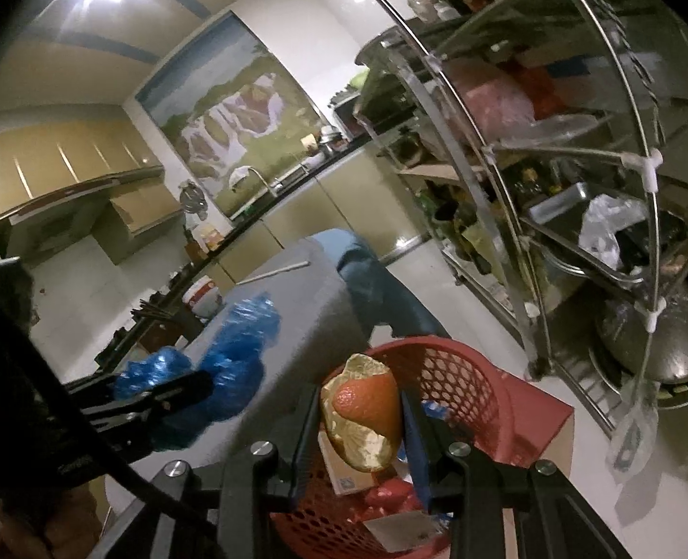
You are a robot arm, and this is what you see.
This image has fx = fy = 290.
Input: Which has more distance from the camera: the surface at (414, 342) or the surface at (162, 164)? Return JSON.
Output: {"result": "surface at (162, 164)"}
Input: Work out how far the surface at (565, 357) is from the surface at (378, 294). Answer in centimeters. Return JSON.
Output: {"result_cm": 58.7}
Input: Is the surface at (378, 294) out past 20 cm from the camera? Return JSON.
Output: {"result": true}
Input: The surface at (388, 252) and the surface at (565, 357): which of them is farther from the lens? Return JSON.
Output: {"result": "surface at (388, 252)"}
Input: Give me the range from the camera to the surface at (416, 344). Answer in centimeters. Return JSON.
Output: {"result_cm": 29.1}
Input: Guess how far the surface at (575, 219) is from the lens. Answer in centimeters. Return JSON.
Output: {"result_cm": 40.2}
Input: Between the surface at (416, 344) and the surface at (388, 252), how far is it, in centimeters? Return JSON.
Output: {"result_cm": 159.0}
